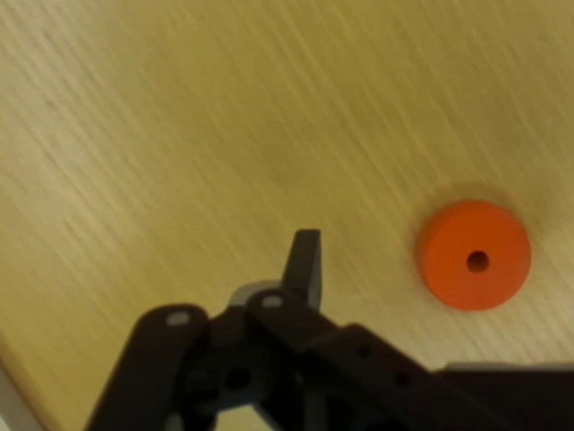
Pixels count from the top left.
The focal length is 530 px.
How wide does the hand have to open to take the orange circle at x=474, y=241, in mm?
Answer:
38 millimeters
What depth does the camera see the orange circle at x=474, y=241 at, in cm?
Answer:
17.0 centimeters
